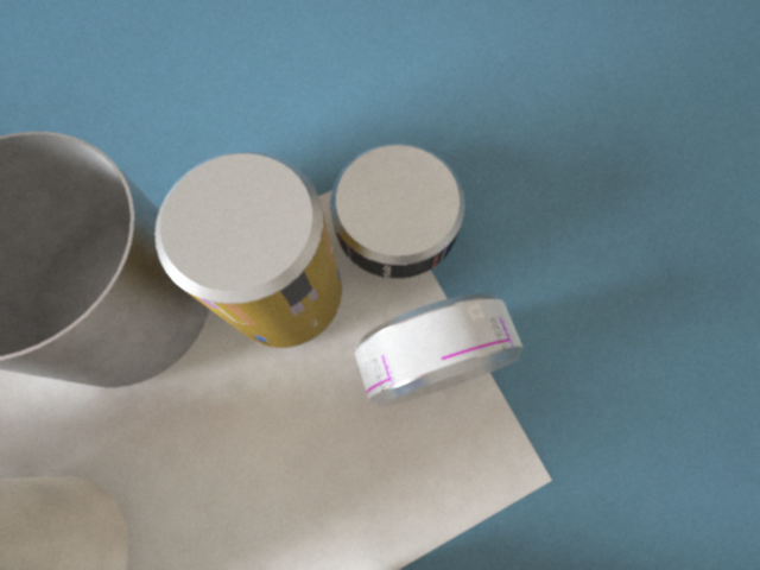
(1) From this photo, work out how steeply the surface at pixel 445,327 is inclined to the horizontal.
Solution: 1 degree
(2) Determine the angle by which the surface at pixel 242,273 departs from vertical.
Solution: 90 degrees
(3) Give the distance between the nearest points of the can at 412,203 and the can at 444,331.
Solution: 3.9 centimetres
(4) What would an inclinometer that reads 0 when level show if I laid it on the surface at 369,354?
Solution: 58 degrees
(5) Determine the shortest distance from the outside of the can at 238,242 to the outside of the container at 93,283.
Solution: 1.2 centimetres
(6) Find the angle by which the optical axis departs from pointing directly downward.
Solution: 18 degrees
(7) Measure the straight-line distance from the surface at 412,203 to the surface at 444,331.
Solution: 10.5 centimetres
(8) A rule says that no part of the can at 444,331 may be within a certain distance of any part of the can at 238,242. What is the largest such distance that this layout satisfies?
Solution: 2.9 centimetres
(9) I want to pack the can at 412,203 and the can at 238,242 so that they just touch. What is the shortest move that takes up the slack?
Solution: 1.0 centimetres
